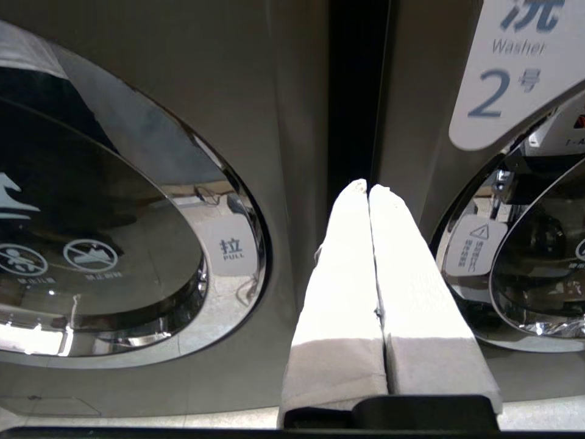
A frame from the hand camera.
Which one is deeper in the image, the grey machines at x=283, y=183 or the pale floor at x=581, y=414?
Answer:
The pale floor.
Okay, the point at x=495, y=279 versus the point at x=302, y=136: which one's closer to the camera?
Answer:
The point at x=302, y=136.
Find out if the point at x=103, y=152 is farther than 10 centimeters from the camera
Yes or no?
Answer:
Yes.
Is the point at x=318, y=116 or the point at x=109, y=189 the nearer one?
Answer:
The point at x=318, y=116.
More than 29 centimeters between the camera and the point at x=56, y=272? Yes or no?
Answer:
Yes.
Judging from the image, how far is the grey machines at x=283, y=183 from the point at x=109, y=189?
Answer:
16.0 centimeters.
